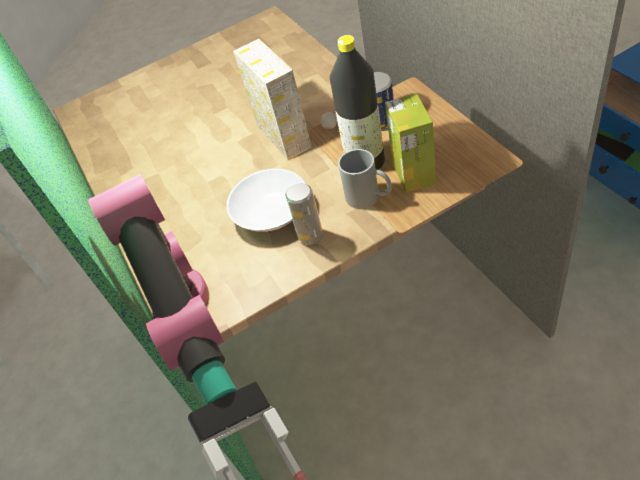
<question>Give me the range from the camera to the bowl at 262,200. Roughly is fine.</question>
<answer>1.4 m</answer>
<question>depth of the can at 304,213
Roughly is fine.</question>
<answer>1.2 m</answer>
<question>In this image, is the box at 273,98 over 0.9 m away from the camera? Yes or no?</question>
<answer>yes</answer>
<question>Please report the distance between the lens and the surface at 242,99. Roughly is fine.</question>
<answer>1.6 m</answer>
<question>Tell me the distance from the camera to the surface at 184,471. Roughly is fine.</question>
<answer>2.0 m</answer>
